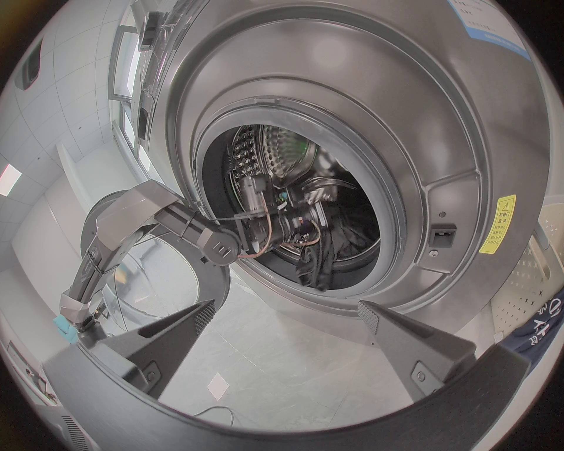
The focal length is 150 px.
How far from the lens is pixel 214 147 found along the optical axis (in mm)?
180

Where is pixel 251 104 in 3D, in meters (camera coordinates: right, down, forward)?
(-0.026, -0.099, 0.104)

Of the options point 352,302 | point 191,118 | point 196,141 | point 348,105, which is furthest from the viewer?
point 352,302

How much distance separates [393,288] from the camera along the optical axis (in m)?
0.16

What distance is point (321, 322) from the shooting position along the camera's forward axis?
384 millimetres

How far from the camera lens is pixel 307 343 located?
1.472ft

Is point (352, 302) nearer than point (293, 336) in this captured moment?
Yes

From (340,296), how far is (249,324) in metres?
0.55

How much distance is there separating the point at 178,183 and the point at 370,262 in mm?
389

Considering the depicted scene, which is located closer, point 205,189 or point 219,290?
point 205,189

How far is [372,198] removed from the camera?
0.11 meters

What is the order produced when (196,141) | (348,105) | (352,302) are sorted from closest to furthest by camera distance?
(348,105), (196,141), (352,302)

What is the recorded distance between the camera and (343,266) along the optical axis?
27.3cm

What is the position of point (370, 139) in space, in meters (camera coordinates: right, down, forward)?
(0.058, -0.056, 0.085)

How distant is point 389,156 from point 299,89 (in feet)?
0.25

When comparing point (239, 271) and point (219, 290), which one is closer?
point (219, 290)

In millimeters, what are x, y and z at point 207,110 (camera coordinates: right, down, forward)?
(-82, -125, 133)

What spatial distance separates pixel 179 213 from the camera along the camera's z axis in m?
0.19

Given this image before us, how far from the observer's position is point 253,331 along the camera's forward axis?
0.56 meters

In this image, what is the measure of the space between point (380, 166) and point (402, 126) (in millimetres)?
30

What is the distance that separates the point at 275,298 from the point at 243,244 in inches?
11.20

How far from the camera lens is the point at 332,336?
0.43 metres

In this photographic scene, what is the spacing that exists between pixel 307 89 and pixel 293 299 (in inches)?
15.27
